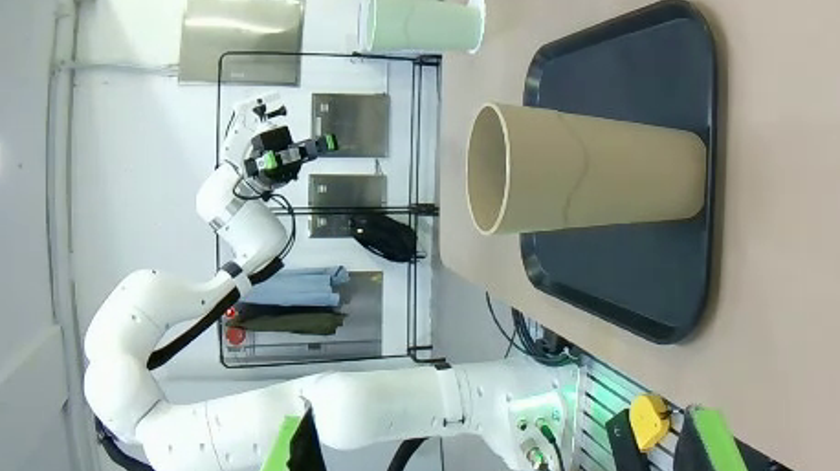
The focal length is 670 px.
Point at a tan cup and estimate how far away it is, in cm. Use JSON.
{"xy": [547, 169], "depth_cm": 39.7}
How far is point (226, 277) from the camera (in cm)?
105.3
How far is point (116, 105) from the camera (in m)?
3.66
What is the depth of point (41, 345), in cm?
318.2
